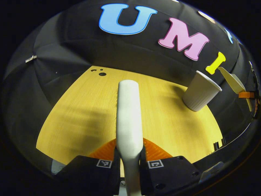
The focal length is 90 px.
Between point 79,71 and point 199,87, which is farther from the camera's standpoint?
point 79,71

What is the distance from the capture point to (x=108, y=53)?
1.789ft

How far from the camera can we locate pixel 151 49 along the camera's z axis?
0.499 m

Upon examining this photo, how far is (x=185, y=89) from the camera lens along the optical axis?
2.264ft

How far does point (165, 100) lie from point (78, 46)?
0.763m

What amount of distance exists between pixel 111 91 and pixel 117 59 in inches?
12.70

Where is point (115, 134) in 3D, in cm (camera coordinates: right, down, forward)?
(-5.2, 14.3, 27.5)

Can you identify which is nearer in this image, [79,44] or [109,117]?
[109,117]

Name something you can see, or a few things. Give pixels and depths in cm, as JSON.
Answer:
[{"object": "counter", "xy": [85, 114], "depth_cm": 30.8}, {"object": "broom", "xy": [128, 114], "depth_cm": 12.0}]

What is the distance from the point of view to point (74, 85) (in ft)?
1.396

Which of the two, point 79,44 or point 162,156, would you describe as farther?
point 79,44

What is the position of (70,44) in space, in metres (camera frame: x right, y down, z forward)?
(-0.476, -0.492, 0.431)

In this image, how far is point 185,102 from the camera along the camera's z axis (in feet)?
1.641

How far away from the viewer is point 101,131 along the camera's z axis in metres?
0.273

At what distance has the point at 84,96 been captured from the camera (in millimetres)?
379

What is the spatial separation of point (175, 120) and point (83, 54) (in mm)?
798

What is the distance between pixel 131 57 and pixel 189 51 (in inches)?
17.81

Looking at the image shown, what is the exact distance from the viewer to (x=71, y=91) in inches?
15.16
